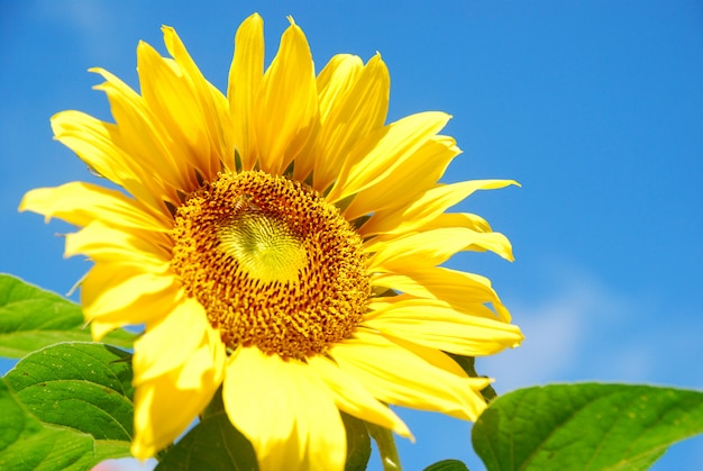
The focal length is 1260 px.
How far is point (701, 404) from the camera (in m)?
0.495
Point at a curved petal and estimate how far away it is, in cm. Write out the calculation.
Pixel: (407, 377)
Edges: (334, 346), (483, 408)
Size in pixels = sqrt((483 - 334)^2 + (408 - 346)^2) = 161 px
True size: about 7.1 cm
Distance = focal length * true size / size in pixels = 1260 * 7.1 / 161 = 55.6 cm
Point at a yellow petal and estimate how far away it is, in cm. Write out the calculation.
Pixel: (246, 84)
Edges: (243, 168), (252, 15)
Size in pixels = sqrt((252 - 243)^2 + (168 - 15)^2) = 153 px
True size: about 7.4 cm
Distance = focal length * true size / size in pixels = 1260 * 7.4 / 153 = 60.9 cm
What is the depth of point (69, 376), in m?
0.593
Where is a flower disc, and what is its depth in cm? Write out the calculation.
Pixel: (271, 263)
Edges: (188, 200), (354, 326)
Size in pixels = sqrt((354 - 188)^2 + (326 - 200)^2) = 208 px
True size: about 10.3 cm
Distance = focal length * true size / size in pixels = 1260 * 10.3 / 208 = 62.4 cm
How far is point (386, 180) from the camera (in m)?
0.647
